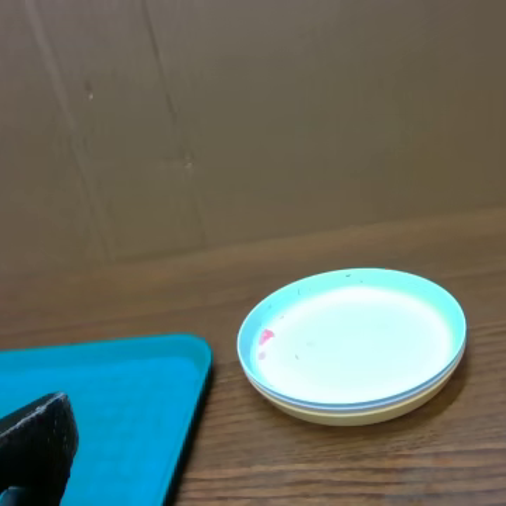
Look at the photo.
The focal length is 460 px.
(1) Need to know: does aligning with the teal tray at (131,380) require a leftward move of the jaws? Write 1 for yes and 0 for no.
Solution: 1
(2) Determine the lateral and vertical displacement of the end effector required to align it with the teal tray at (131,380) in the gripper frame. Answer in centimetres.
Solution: 14.4 cm to the left and 20.2 cm down
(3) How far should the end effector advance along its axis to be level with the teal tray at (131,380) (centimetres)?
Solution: about 24.9 cm
